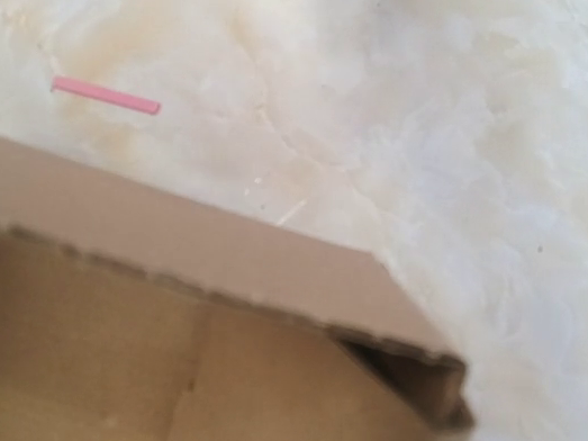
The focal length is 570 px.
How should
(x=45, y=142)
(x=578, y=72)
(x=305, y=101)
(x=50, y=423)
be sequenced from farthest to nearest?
(x=578, y=72) → (x=305, y=101) → (x=45, y=142) → (x=50, y=423)

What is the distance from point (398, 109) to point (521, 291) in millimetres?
75

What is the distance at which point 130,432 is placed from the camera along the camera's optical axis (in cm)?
14.3

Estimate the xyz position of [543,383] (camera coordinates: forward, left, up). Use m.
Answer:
(0.177, -0.083, -0.054)

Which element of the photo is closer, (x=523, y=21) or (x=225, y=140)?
(x=225, y=140)

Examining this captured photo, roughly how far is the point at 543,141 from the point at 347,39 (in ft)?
0.271

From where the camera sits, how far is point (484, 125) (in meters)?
0.201

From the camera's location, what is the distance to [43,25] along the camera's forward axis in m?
0.175

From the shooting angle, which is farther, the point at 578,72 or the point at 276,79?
the point at 578,72

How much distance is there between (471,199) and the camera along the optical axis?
19.0 cm

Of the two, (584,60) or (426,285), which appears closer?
(426,285)

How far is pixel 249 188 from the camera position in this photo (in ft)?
0.573

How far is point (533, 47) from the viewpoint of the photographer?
0.218 m

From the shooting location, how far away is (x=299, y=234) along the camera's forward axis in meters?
0.169

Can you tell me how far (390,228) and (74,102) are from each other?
107 millimetres

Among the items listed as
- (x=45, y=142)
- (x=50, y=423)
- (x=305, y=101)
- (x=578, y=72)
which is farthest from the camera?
(x=578, y=72)

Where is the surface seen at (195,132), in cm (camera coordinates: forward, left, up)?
(17.6, 3.1, 2.7)

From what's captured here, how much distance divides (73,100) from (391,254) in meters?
0.111

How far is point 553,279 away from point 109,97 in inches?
6.31

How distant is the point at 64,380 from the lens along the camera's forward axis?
14.0 cm

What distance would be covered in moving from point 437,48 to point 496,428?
135 millimetres

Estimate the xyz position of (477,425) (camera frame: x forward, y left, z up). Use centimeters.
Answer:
(16.8, -5.7, -6.4)

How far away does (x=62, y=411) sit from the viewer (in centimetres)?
13.9
